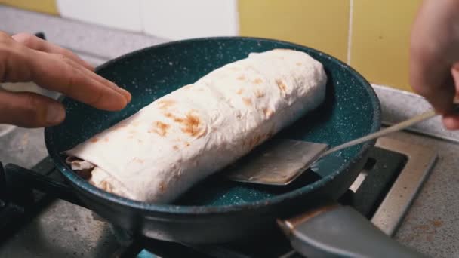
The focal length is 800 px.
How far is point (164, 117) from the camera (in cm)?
58.4
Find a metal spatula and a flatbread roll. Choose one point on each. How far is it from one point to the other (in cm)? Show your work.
Metal spatula: at (297, 157), depth ≈ 60.0 cm
Flatbread roll: at (201, 126), depth ≈ 58.2 cm
Difference across the image ≈ 7.5 cm
Depth difference = 60.0 − 58.2 = 1.8 cm
Total distance = √(difference across the image² + depth difference²) = √(7.5² + 1.8²) = 7.7 cm
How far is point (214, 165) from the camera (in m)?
0.59
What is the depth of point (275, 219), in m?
0.51
